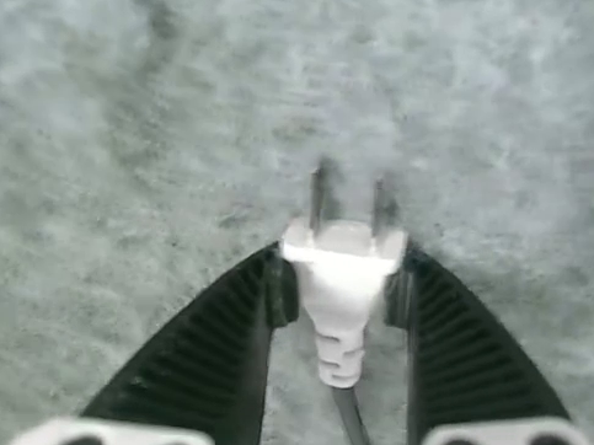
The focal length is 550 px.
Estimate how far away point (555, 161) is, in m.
0.106
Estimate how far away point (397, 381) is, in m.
0.137
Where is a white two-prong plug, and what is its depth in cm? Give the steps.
Pixel: (343, 261)
Opposite edges: (286, 258), (382, 293)
Size in pixels = sqrt((382 - 286)**2 + (293 - 258)**2) = 102 px
Physical size ~ 2.1 cm
Depth = focal length * physical size / size in pixels = 550 * 2.1 / 102 = 11.3 cm
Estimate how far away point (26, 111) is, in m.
0.113
